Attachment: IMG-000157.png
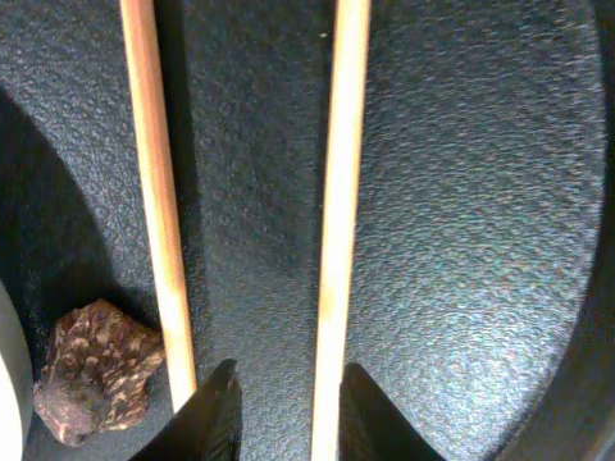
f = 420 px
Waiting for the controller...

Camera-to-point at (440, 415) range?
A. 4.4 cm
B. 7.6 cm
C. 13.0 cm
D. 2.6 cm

C

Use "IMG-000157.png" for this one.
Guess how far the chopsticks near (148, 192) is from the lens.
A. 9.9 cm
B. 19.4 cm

A

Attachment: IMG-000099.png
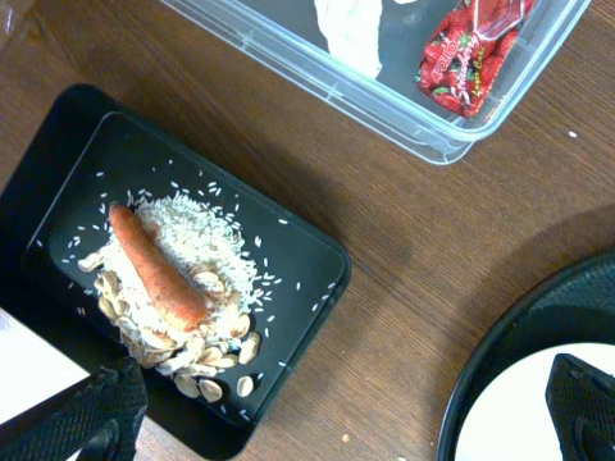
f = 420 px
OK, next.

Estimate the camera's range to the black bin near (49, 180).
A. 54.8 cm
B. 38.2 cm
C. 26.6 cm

B

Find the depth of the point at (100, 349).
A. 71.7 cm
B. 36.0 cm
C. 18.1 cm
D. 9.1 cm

B

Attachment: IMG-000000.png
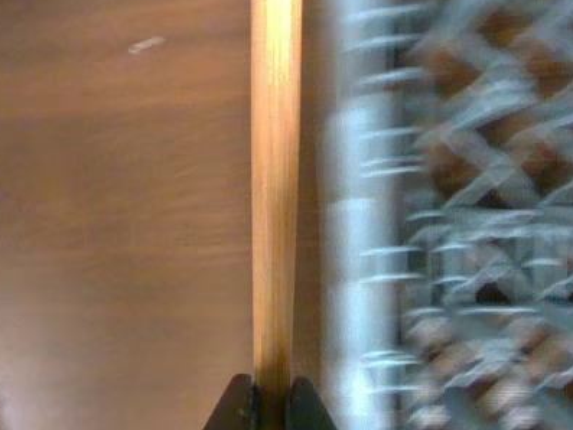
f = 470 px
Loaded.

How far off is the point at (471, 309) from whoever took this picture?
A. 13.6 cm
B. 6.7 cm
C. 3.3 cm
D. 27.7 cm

D

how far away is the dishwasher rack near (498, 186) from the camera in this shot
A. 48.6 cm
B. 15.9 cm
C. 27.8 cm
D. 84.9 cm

C

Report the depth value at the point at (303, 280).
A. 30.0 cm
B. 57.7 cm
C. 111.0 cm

A

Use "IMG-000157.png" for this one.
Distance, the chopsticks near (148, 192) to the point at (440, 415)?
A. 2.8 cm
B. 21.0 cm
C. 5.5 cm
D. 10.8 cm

D

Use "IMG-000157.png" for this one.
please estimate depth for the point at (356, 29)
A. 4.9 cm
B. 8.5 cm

B

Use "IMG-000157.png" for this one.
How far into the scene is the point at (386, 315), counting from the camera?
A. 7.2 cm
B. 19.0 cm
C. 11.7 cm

C

